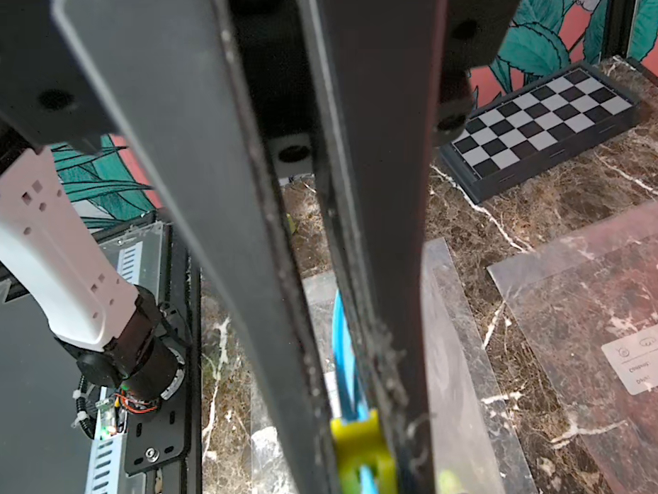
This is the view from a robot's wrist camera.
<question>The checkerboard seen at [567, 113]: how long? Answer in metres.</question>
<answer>0.245 metres.</answer>
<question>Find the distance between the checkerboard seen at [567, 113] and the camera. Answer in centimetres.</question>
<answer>64.0 centimetres.</answer>
